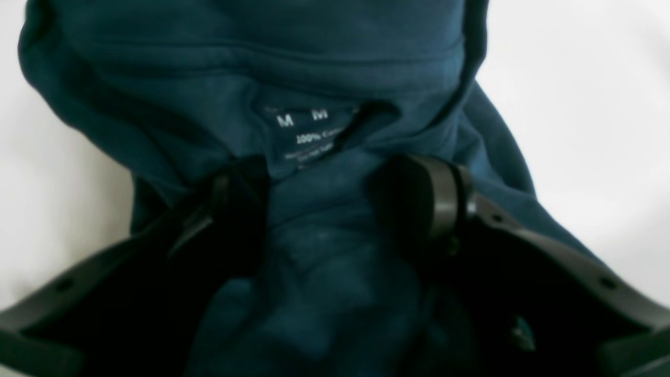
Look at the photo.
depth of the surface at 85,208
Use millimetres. 104
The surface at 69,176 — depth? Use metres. 0.105
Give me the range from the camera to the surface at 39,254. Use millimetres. 100
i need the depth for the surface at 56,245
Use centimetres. 10.1
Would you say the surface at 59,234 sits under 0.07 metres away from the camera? No
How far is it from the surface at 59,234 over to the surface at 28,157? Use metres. 0.034
